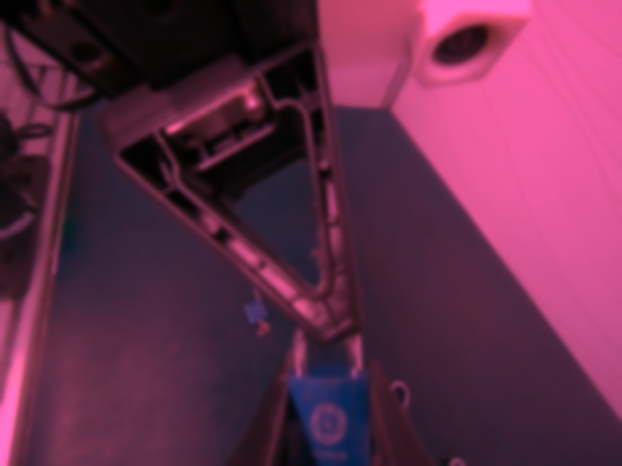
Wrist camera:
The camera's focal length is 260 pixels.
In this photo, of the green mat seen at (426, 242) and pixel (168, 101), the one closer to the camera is pixel (168, 101).
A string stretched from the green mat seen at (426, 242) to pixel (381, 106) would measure 0.467 m.
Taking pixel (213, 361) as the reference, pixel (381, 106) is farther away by 0.466 m.
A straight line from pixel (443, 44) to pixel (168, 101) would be 0.094 m long.
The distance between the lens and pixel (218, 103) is 0.071 m.
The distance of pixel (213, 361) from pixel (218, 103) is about 0.303 m.
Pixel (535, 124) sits 0.452 m from the camera.
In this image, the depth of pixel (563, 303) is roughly 0.455 m.
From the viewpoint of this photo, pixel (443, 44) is 0.091 m away.
